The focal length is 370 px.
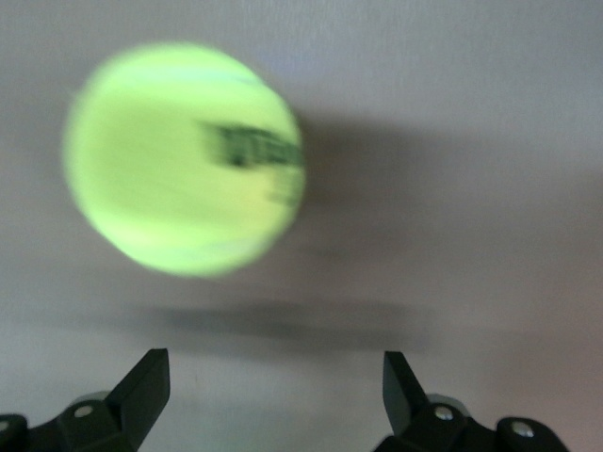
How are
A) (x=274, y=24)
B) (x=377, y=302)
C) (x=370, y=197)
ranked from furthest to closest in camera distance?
1. (x=377, y=302)
2. (x=370, y=197)
3. (x=274, y=24)

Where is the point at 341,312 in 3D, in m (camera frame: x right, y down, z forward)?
(0.018, 0.041, 0.175)

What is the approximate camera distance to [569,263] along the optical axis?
162mm

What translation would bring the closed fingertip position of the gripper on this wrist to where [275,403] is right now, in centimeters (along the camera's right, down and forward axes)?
(-0.5, 3.8, 3.7)

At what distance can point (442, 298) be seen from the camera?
0.559 ft

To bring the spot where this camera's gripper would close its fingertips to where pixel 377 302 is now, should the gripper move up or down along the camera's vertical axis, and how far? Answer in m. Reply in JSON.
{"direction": "up", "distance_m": 0.024}

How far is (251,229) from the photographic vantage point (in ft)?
0.414

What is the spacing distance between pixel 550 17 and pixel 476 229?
0.080 meters

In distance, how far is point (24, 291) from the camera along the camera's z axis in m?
0.175

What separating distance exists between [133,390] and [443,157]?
140mm

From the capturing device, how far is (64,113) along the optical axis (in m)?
0.140

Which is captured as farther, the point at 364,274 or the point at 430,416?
the point at 364,274

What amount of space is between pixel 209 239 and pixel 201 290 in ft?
0.178

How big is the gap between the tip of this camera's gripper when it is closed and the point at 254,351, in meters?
0.026

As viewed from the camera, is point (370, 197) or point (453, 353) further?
point (453, 353)

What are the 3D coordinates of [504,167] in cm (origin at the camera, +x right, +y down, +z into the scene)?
(8.0, -2.4, 14.5)

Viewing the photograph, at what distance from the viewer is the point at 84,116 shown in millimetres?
116

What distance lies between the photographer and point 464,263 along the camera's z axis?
0.533 feet

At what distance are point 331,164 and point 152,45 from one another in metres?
0.078

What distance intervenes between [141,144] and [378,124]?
0.277 feet

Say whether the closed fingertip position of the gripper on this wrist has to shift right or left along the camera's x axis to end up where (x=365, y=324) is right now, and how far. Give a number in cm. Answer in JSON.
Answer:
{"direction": "right", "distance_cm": 4.1}

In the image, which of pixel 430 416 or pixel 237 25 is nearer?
pixel 430 416

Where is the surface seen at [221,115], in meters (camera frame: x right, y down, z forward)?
(-0.025, -0.035, 0.113)

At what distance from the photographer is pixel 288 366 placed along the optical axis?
0.189 m

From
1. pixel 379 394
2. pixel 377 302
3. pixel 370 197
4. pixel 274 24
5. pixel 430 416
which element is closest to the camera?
pixel 430 416

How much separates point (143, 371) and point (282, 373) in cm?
8.2

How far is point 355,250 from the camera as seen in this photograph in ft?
0.529
